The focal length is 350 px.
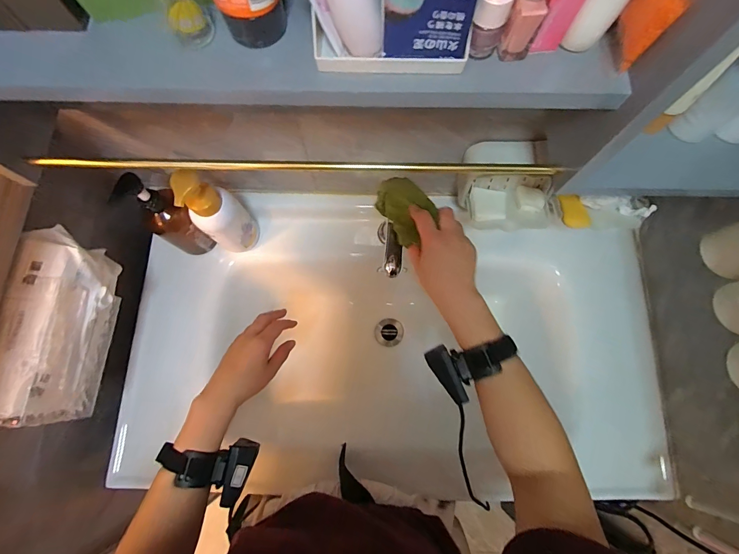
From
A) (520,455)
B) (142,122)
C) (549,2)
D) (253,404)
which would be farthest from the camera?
(253,404)

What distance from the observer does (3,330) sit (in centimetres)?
41.4

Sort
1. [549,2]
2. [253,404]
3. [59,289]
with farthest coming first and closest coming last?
1. [253,404]
2. [59,289]
3. [549,2]

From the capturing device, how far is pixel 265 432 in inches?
25.24

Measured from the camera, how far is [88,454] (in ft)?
1.979

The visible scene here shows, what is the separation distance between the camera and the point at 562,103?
0.956 feet

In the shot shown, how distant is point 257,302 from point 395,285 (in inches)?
11.19

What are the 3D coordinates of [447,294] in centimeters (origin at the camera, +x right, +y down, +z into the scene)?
(9.5, 2.1, 43.2)

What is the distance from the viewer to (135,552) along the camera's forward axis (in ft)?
1.160

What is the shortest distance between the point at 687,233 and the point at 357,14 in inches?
23.43

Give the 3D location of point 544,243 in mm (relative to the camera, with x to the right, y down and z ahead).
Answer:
(326, -62, 662)

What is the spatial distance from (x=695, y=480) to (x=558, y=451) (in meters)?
0.341

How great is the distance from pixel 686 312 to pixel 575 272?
16.3 cm

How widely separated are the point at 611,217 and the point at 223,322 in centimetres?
66.0

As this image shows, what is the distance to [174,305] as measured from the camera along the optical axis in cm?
64.6

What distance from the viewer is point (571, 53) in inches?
11.40

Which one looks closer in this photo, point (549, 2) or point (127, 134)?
point (549, 2)

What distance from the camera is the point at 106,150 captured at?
0.492m

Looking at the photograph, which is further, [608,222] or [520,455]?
[608,222]

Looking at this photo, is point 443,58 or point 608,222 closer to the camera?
point 443,58

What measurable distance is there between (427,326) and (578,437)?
0.320 meters

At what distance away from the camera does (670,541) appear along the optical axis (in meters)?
0.564

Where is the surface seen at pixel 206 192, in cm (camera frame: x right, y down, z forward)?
(-23.2, -12.0, 50.4)
